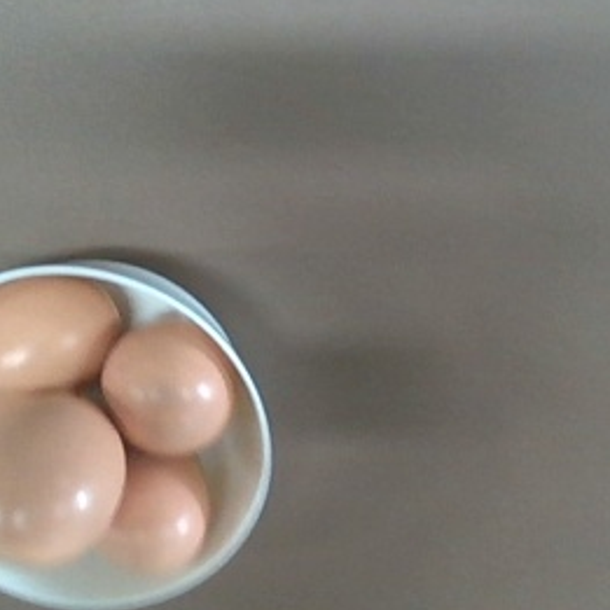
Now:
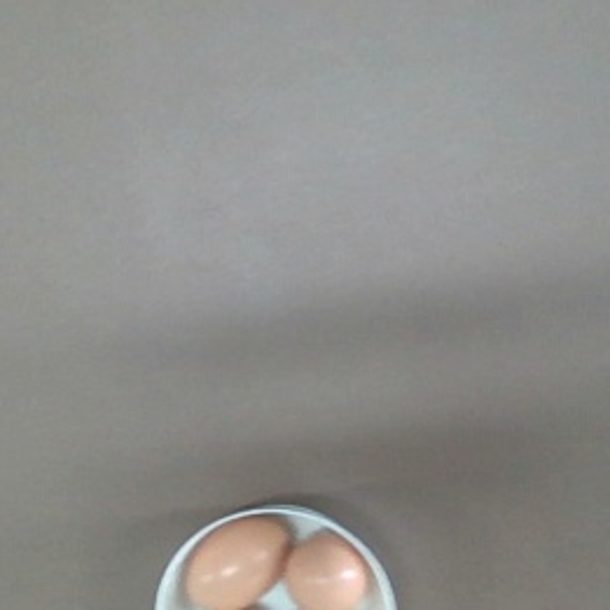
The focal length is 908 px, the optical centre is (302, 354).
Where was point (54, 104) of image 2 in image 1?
out of view
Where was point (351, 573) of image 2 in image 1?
[210, 390]
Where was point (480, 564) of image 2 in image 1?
[414, 392]
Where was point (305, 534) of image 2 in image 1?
[145, 315]
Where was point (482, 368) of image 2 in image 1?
[476, 81]
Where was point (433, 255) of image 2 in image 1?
out of view
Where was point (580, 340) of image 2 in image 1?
out of view
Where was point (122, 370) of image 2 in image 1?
out of view
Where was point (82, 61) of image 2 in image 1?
out of view
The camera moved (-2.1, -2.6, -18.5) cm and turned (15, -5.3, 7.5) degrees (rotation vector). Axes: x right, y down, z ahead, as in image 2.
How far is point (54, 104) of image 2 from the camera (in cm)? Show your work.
In image 1: out of view, so can't triangulate
Depth by eye ≈ 46.4 cm
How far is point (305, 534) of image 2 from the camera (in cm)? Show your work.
In image 1: (145, 315)
Lens distortion: small
Without the rotation = (145, 315) rotated by (-15, 5.3, -7.5) degrees = (240, 570)
Parallax in x = 240 - 305 = -65 px
Pixels from centre = 240 - 302 = -62 px
Depth = (focal length · move right - pixels from centre · move ahead) / parallax = (908 · (-2.1) - (-62) · (-18.5)) / (-65) = (-1906.8 - 1147) / (-65) = -3053.8 / (-65) = 47.0 cm
